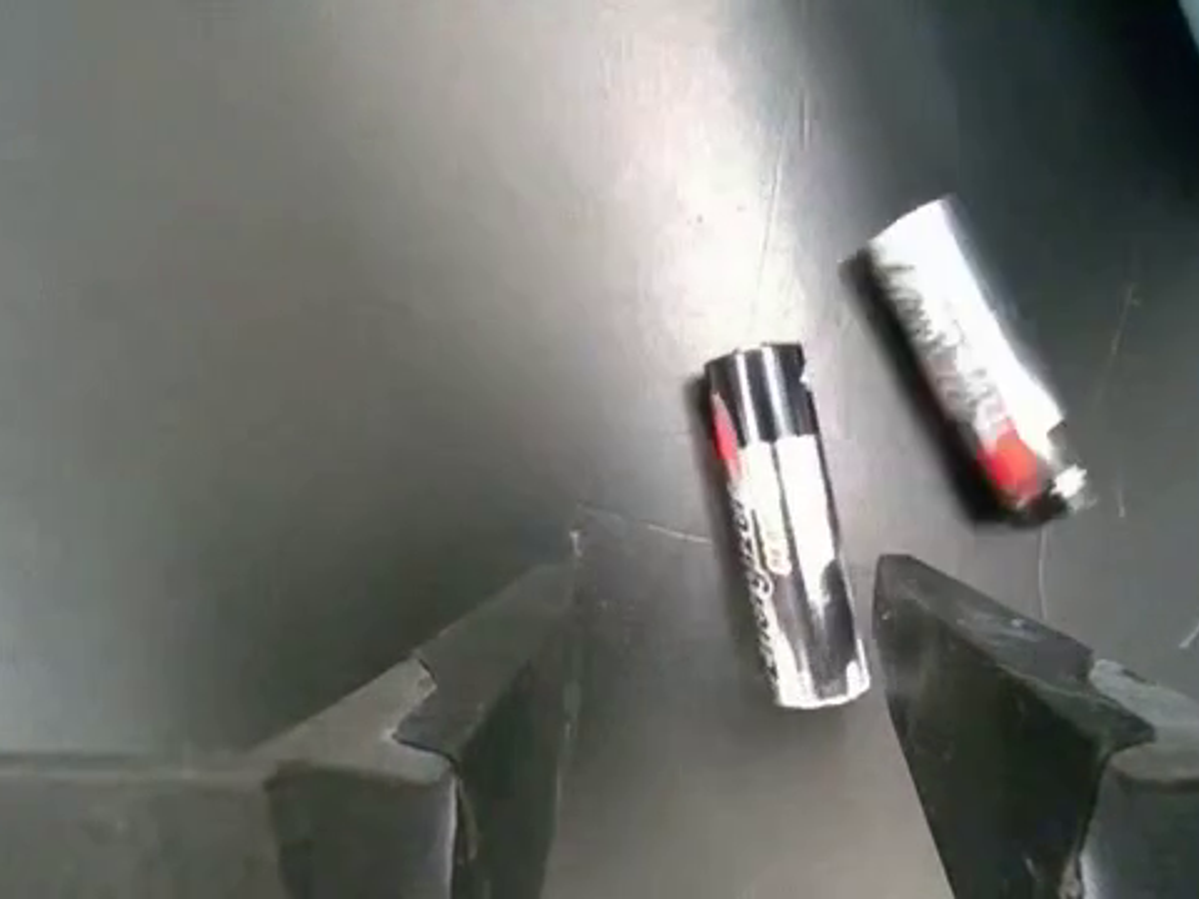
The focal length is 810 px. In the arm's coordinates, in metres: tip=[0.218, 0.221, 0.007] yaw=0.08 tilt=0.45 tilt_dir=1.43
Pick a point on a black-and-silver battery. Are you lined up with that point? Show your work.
Black-and-silver battery: pixel (763, 400)
Going straight down, the gripper lands at: (699, 580)
Offset right in the image: about 0.006 m
Offset up in the image: about 0.026 m
Image right, in the arm's axes = (cos(yaw), sin(yaw)) = (cos(0.08), sin(0.08)) = (0.997, 0.080)
Image up, in the arm's axes = (-sin(yaw), cos(yaw)) = (-0.080, 0.997)
Move = offset right * image right + offset up * image up = 0.006 * (0.997, 0.080) + 0.026 * (-0.080, 0.997) = (0.004, 0.026) m
Goal = tip + move = (0.218, 0.221) + (0.004, 0.026) = (0.222, 0.247) m
Length of the move = sqrt(0.004^2 + 0.026^2) = 0.026 m
Lined up (within 0.02 m)? 0.026 >= 0.02, so no
